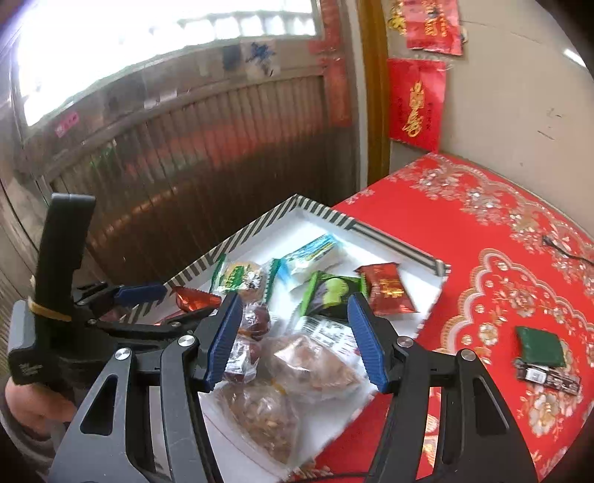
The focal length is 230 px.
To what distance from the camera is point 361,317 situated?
0.316ft

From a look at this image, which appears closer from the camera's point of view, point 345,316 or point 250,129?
point 345,316

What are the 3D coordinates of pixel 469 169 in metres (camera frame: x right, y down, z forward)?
(0.414, -0.174, 0.402)

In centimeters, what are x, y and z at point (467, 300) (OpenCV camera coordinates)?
(19.2, 6.3, 19.3)

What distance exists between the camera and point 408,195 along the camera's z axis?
0.35 m

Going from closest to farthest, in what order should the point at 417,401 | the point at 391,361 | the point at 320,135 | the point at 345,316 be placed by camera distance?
the point at 417,401
the point at 391,361
the point at 345,316
the point at 320,135

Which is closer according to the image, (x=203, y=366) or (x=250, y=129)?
(x=203, y=366)

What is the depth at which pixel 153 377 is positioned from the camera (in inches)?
2.32

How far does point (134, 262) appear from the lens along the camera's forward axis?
36.7 centimetres

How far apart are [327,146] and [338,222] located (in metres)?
0.36

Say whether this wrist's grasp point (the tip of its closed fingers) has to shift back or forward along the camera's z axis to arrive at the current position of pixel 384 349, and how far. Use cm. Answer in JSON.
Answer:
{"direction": "back", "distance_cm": 5.7}

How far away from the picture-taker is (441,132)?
18.50 inches

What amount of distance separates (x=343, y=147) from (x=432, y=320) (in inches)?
21.13

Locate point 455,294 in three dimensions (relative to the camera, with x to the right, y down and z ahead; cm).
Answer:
(17.9, 5.6, 20.3)

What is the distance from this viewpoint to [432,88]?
0.40 metres

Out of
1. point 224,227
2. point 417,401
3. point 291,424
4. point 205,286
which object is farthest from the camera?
point 224,227

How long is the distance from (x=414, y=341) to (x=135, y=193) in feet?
1.38

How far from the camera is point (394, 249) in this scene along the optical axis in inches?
9.18

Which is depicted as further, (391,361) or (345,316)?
(345,316)

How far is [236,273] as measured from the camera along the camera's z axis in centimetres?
24.0

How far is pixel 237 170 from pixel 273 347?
1.204 feet

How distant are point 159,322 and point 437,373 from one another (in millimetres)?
280

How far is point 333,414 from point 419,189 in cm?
37.0

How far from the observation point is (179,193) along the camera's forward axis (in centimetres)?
37.8

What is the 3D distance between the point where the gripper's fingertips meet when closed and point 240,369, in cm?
6.3

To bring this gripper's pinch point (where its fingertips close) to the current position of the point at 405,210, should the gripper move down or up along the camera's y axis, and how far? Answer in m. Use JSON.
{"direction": "up", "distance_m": 0.086}

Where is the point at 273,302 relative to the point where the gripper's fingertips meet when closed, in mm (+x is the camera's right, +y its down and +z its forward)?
(-23, 26, 104)
